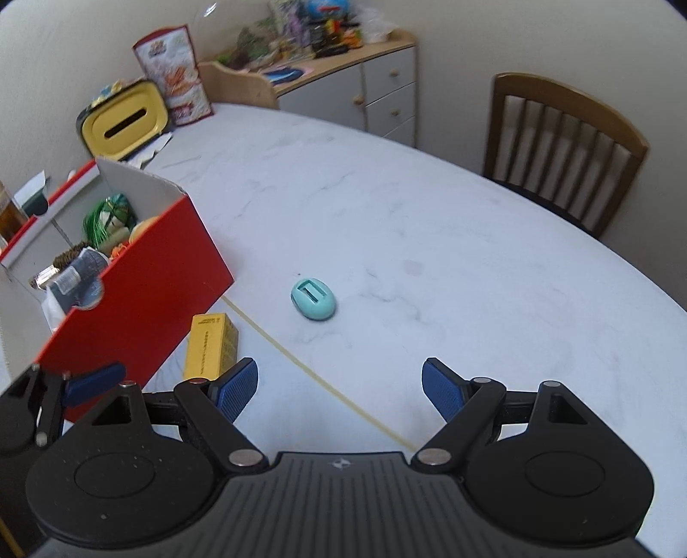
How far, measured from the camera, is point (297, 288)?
0.877 feet

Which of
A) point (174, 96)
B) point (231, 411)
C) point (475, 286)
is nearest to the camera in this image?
point (231, 411)

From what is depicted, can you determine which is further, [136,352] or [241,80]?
[241,80]

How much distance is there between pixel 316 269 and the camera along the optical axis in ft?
0.993

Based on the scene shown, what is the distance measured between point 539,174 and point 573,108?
0.246 metres

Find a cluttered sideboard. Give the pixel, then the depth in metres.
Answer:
[344, 65], 0.641 metres

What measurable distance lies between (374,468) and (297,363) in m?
0.202

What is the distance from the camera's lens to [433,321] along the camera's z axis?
257 mm

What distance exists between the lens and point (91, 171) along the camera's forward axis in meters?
0.329

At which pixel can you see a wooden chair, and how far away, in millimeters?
[563, 150], 680 millimeters

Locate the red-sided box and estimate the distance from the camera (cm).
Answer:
(142, 292), 21.7 cm

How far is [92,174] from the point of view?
13.04 inches

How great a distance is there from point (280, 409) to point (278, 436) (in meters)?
0.021

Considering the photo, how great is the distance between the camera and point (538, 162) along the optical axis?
0.755 meters

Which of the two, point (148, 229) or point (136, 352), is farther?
point (136, 352)

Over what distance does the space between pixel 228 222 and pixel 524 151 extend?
2.754ft

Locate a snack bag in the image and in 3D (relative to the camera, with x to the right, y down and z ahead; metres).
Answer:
(172,82), at (-0.346, -0.419, 0.497)

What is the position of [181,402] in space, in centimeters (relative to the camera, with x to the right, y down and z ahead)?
(-4.3, 3.2, 7.6)

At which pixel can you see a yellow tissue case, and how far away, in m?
[125, 120], 0.472 m

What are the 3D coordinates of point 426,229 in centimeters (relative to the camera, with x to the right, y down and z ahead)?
(8.8, -5.7, 31.9)

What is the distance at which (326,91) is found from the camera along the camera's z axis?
650mm

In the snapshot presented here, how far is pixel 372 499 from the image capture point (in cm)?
4.5

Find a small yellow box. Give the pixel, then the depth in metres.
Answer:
[211,344], 0.231 metres
